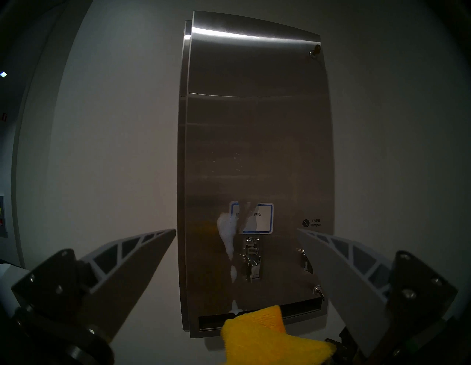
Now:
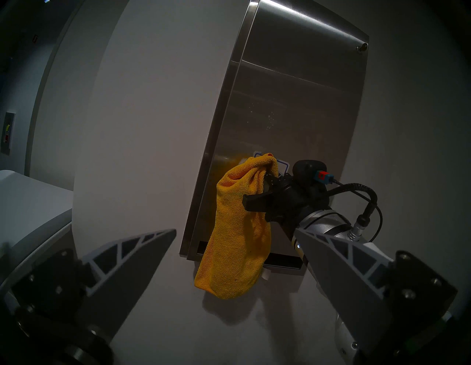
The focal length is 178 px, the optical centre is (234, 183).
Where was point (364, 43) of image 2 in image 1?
[316, 44]
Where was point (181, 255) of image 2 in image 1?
[185, 330]
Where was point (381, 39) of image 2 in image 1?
[333, 32]
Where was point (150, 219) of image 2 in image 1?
[140, 302]
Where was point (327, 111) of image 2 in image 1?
[297, 132]
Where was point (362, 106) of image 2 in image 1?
[334, 111]
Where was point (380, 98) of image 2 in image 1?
[351, 95]
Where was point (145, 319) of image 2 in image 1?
out of view
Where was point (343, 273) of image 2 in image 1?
on the gripper
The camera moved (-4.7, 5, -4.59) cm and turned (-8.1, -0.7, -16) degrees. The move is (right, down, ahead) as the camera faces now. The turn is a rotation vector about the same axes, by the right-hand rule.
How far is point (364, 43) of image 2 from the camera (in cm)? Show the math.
Match in image 1: (316, 44)
Lens distortion: too large to triangulate
Depth by eye ~ 35.7 cm
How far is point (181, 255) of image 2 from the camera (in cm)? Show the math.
Match in image 1: (185, 330)
Lens distortion: too large to triangulate
Depth by eye ~ 42.5 cm
